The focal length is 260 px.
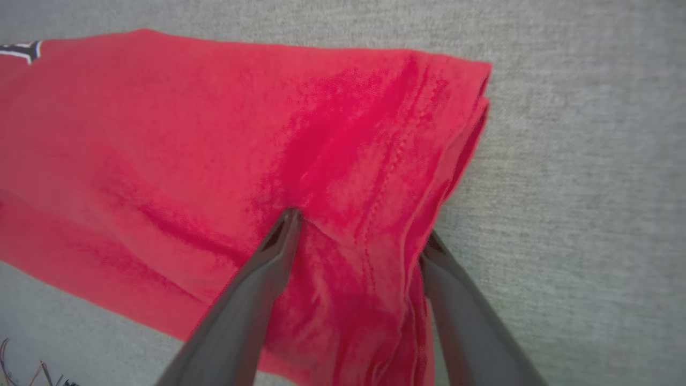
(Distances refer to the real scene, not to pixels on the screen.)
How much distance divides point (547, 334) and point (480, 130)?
0.067 metres

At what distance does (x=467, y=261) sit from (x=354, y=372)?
0.205ft

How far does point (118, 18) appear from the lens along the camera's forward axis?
13.1 centimetres

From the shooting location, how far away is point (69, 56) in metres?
0.141

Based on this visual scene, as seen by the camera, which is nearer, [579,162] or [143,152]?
[579,162]

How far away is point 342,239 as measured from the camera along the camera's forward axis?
0.100 metres

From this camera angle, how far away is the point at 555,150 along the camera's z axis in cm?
7.8

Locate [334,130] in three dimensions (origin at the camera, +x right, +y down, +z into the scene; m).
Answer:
(-0.002, -0.023, 0.101)

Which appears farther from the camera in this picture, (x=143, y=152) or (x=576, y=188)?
(x=143, y=152)

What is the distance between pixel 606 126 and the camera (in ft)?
0.241

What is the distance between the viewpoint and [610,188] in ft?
0.242

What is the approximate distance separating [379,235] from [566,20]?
0.291 ft

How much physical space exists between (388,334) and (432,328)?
16 millimetres

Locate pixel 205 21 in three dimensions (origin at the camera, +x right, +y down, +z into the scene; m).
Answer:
(-0.060, -0.076, 0.115)

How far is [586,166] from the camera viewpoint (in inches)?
2.97

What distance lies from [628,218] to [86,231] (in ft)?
0.798

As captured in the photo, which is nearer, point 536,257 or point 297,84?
point 536,257

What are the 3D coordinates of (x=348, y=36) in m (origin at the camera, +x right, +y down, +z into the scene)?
(0.003, -0.057, 0.096)

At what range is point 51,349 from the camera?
17.0cm

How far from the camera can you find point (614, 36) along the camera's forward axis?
0.072m
